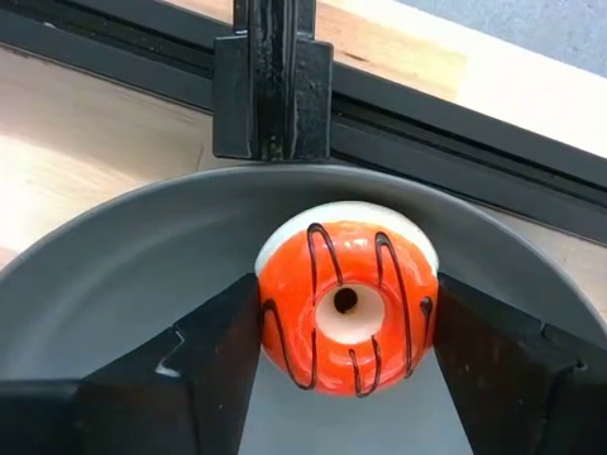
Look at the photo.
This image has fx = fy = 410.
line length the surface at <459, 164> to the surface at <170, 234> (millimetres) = 75
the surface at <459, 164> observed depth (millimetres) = 98
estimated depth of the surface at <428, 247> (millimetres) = 99
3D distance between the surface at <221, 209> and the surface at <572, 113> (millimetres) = 101
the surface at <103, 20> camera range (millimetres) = 93
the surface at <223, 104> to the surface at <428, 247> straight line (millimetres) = 58
